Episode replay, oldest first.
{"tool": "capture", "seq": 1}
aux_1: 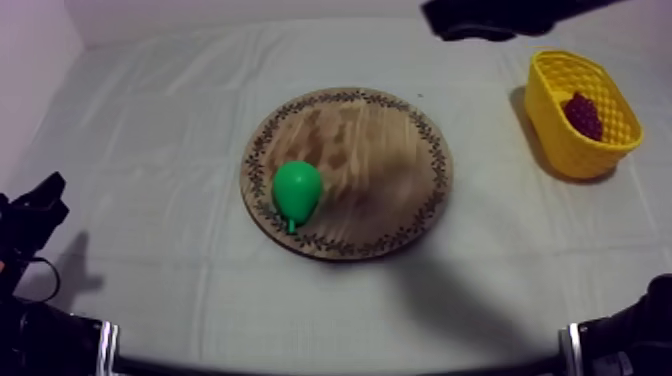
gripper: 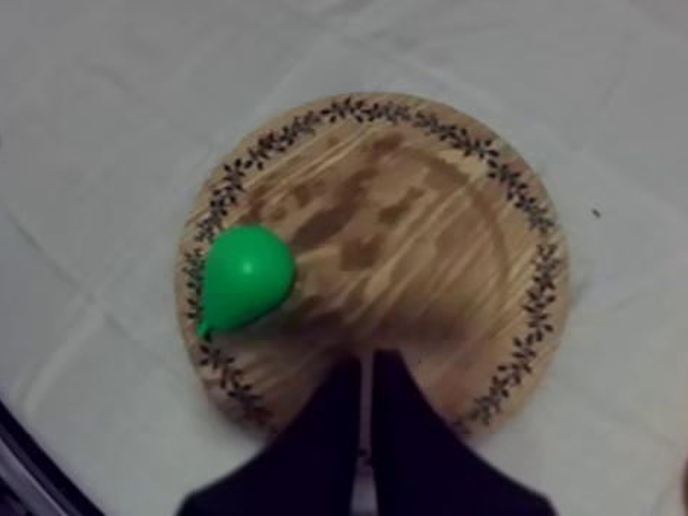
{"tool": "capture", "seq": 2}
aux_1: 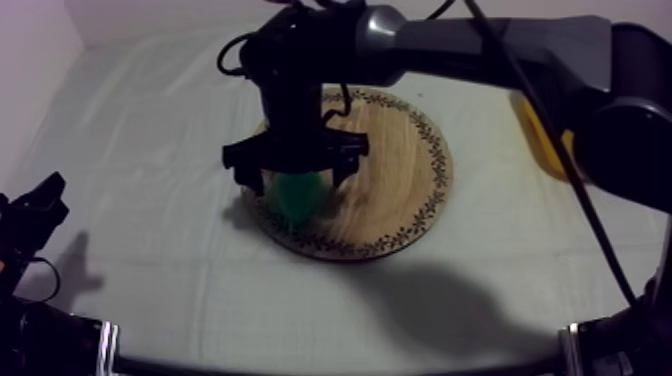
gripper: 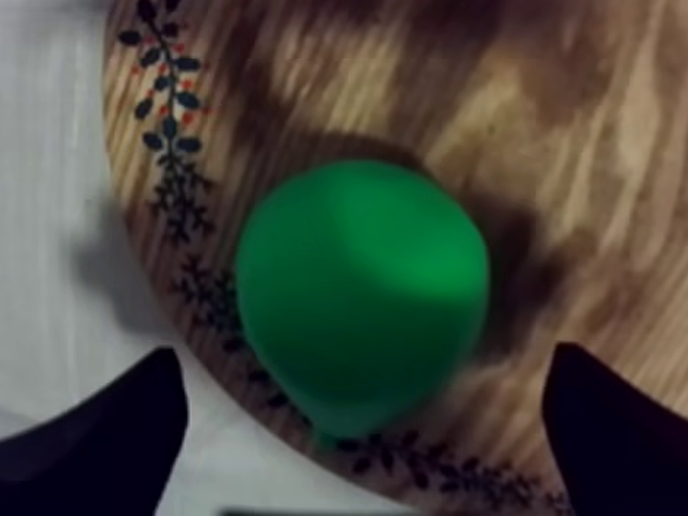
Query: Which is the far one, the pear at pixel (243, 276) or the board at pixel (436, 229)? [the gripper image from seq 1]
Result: The board
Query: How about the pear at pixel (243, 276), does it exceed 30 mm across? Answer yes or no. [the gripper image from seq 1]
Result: Yes
